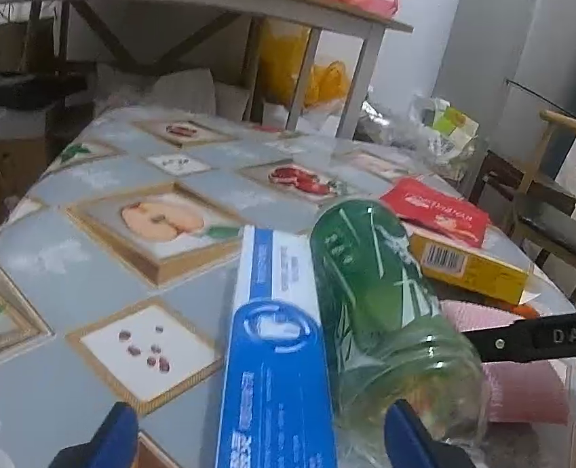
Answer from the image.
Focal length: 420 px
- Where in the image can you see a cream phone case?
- I can't see the cream phone case here.
- delta depth pixel (x=265, y=65) vs pixel (x=150, y=167)? (in cm) Tell me briefly.
- 131 cm more distance.
